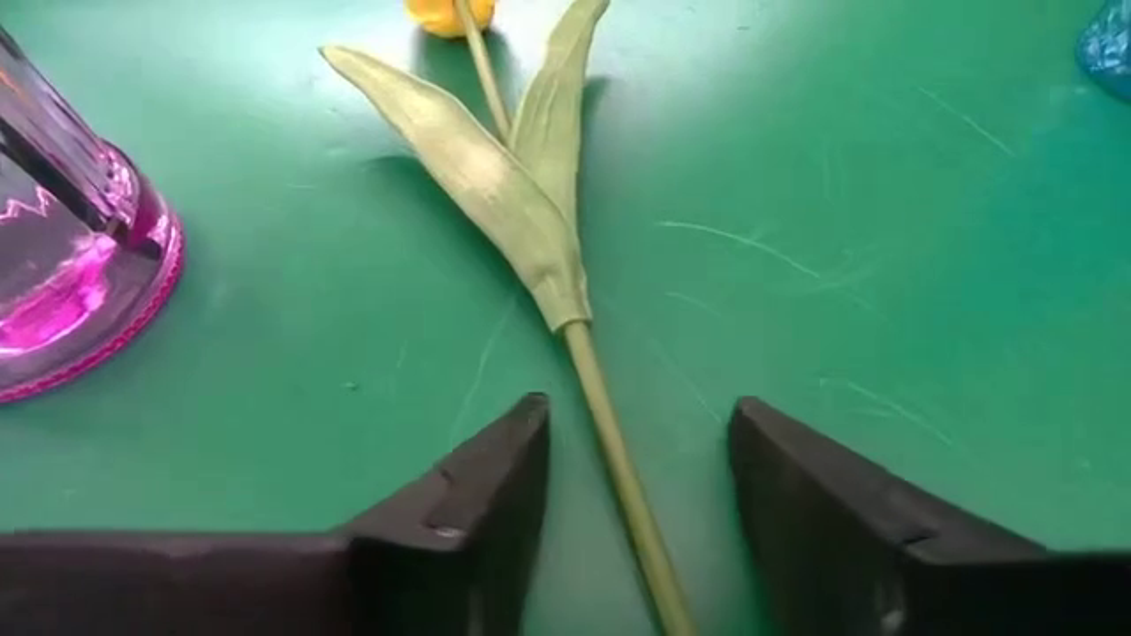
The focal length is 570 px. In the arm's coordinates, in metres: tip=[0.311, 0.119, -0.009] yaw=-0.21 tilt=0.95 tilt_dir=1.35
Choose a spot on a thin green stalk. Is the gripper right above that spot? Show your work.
Thin green stalk: at (661, 580)
Spot straight below the gripper: (623, 423)
Error right in the picture: about 0.004 m
Error up in the picture: about -0.029 m
Picture right, in the arm's axes = (cos(yaw), sin(yaw)) = (cos(-0.21), sin(-0.21)) = (0.978, -0.208)
Picture up, in the arm's axes = (-sin(yaw), cos(yaw)) = (0.208, 0.978)
Move = error right * picture right + error up * picture up = 0.004 * (0.978, -0.208) + (-0.029) * (0.208, 0.978) = (-0.002, -0.029) m
Goal = tip + move = (0.311, 0.119) + (-0.002, -0.029) = (0.309, 0.090) m
Distance to move = sqrt((-0.002)^2 + (-0.029)^2) = 0.029 m
Lined up (within 0.02 m)? 0.029 >= 0.02, so no
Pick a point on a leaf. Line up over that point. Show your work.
Leaf: at (472, 166)
Spot straight below the gripper: (623, 423)
Error right in the picture: about -0.030 m
Error up in the picture: about 0.046 m
Picture right, in the arm's axes = (cos(yaw), sin(yaw)) = (cos(-0.21), sin(-0.21)) = (0.978, -0.208)
Picture up, in the arm's axes = (-sin(yaw), cos(yaw)) = (0.208, 0.978)
Move = error right * picture right + error up * picture up = -0.030 * (0.978, -0.208) + 0.046 * (0.208, 0.978) = (-0.020, 0.051) m
Goal = tip + move = (0.311, 0.119) + (-0.020, 0.051) = (0.291, 0.170) m
Distance to move = sqrt((-0.020)^2 + 0.051^2) = 0.055 m
Lined up before the move (within 0.02 m)? 0.055 >= 0.02, so no
